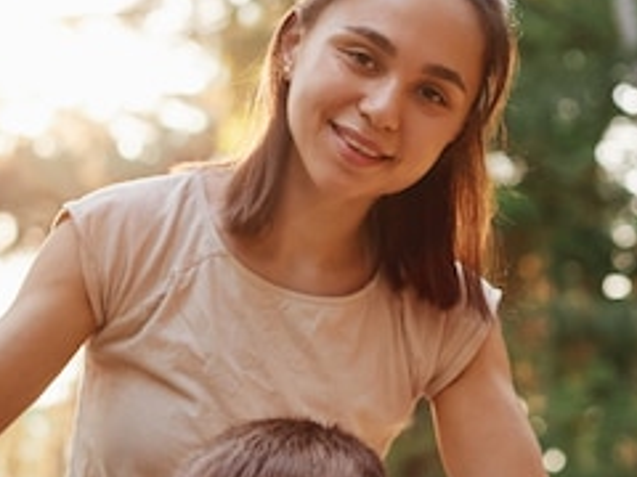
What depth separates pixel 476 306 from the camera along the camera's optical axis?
312 centimetres

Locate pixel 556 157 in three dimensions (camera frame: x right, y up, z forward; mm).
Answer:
(2534, 861, 21543)

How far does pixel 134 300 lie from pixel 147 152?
72.8ft

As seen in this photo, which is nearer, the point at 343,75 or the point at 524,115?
the point at 343,75

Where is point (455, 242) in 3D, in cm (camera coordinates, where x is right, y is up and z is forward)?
(21, -1, 312)

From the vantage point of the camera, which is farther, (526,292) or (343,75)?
(526,292)

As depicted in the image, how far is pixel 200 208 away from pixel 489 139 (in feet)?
1.79

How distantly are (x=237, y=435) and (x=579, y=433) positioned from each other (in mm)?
19131

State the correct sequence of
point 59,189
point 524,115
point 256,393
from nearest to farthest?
point 256,393 < point 524,115 < point 59,189

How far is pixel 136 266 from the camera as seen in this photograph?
2892 mm

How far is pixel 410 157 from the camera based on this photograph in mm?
2893

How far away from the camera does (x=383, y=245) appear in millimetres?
3081

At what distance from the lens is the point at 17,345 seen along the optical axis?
110 inches

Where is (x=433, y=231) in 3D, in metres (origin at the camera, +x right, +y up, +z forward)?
(0.18, 0.01, 3.11)

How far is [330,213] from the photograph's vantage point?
9.80 ft

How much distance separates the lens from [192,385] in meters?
2.84

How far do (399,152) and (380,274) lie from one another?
238 mm

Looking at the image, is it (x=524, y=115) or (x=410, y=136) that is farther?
(x=524, y=115)

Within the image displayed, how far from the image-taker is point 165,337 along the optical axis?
2862mm

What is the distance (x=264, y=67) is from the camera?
3.21 metres

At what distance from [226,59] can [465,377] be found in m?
19.6

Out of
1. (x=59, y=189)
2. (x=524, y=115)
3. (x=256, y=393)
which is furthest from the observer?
(x=59, y=189)

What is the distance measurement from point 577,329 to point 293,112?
18.9 metres
